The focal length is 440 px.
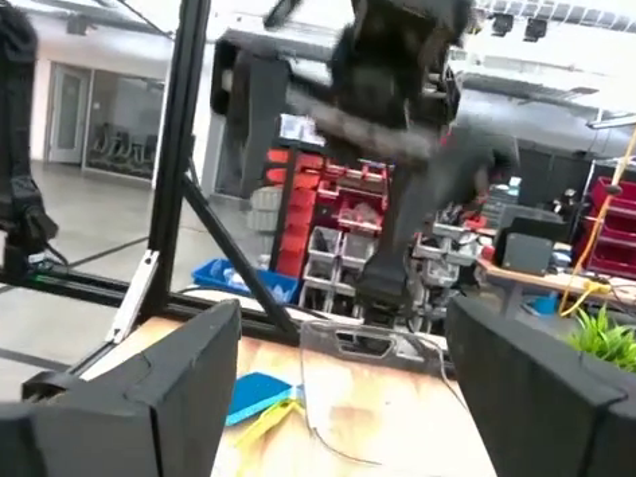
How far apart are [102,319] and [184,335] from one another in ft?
8.63

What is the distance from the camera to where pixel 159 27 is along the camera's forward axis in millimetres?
4444

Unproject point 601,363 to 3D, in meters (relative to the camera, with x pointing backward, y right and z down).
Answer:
(-0.071, 0.046, 0.020)

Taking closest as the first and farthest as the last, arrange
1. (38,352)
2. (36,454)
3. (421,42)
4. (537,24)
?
1. (36,454)
2. (421,42)
3. (38,352)
4. (537,24)

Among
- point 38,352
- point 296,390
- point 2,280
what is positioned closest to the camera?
point 296,390

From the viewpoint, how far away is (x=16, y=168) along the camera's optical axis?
64.4 cm

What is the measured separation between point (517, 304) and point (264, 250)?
148.8 cm

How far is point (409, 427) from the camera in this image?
1.728 feet

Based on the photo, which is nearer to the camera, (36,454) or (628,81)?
(36,454)

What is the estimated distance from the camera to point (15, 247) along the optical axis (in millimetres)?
674

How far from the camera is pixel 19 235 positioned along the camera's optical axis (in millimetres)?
671

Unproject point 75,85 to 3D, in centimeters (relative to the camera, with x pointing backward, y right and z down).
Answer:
(-452.6, -262.2, -165.9)

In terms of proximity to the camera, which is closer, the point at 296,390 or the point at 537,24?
the point at 296,390

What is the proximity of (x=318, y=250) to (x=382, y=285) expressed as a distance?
5.530 feet

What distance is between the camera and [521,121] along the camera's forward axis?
4.50m

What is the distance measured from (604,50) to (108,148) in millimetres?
4895

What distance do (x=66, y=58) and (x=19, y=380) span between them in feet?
13.26

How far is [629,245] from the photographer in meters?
3.90

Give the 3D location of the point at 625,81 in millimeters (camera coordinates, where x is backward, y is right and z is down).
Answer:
(-4036, 2800, -1433)

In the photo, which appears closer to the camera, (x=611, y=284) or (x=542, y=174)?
(x=611, y=284)

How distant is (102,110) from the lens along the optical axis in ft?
15.07

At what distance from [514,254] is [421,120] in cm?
206.2

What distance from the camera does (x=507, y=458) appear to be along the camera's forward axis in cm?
8.1
